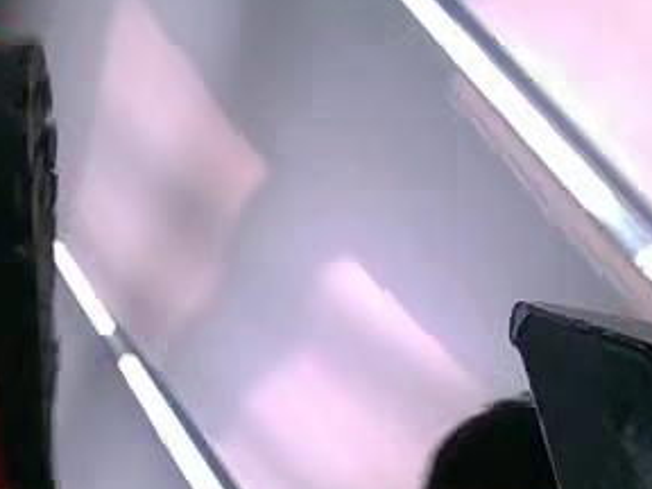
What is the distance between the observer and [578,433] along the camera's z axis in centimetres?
9.7

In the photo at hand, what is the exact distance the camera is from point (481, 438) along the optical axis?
36.11 inches

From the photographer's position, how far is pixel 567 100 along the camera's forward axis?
3.948 feet

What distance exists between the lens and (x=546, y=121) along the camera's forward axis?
1222 millimetres

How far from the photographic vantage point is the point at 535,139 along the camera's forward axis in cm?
123.5
